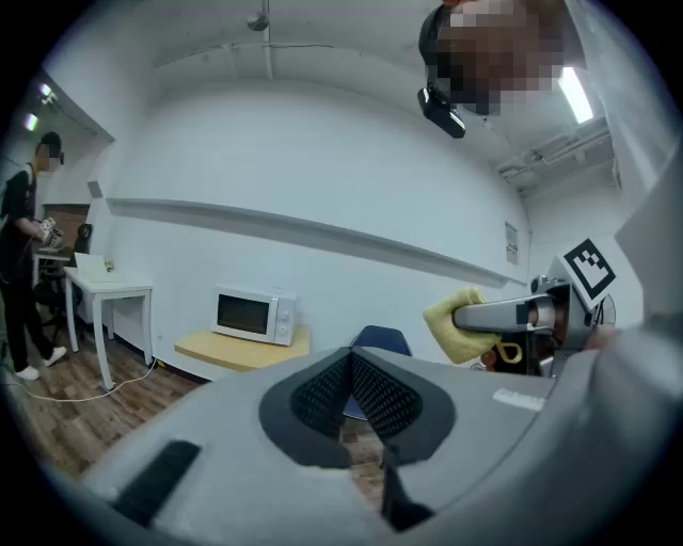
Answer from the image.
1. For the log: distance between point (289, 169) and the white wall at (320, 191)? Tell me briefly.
Roughly 31.6 centimetres in a straight line.
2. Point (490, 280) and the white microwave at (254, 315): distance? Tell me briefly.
Close to 253.1 centimetres.
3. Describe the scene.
A fisheye view shows a white-walled room with a wood-look floor, a white microwave on a light wooden surface and a white table on the left. A person in dark clothes stands at the far left, and another person's head is partly visible at the top. On the right, a second gripper with a black-and-white marker holds a yellow cloth.
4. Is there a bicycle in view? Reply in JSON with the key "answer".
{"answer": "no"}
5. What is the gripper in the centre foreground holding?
Nothing
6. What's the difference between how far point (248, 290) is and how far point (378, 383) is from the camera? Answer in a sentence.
Point (248, 290) is farther by 70.5 centimetres.
